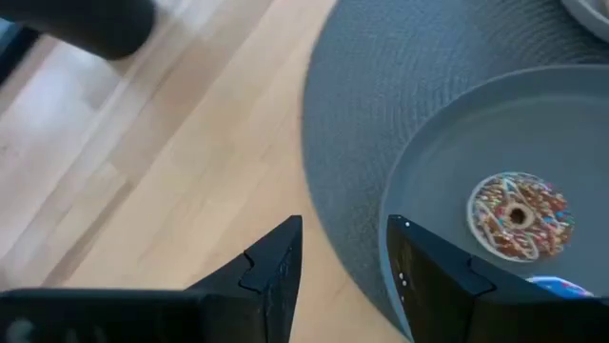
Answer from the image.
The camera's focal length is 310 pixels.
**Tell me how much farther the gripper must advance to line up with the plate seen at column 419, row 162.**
3.5 inches

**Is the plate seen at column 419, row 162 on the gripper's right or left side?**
right

